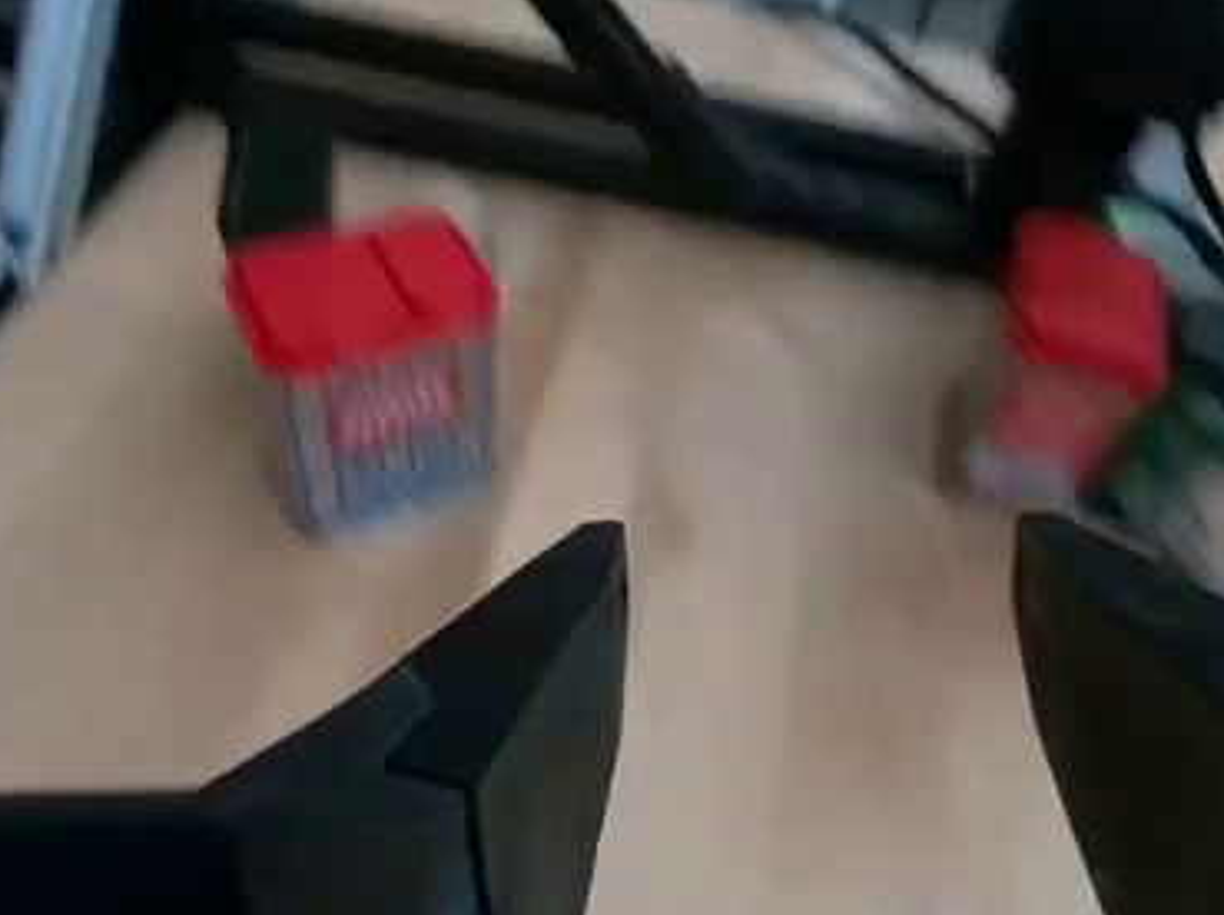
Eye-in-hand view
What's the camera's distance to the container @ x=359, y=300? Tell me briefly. The estimated depth of the container @ x=359, y=300 from the camera is 28.2 centimeters.
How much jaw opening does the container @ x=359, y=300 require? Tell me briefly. The width across the container @ x=359, y=300 works out to 5.9 centimeters.
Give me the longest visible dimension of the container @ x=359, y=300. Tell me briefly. A ruler laid along the container @ x=359, y=300 would read about 8.6 centimeters.
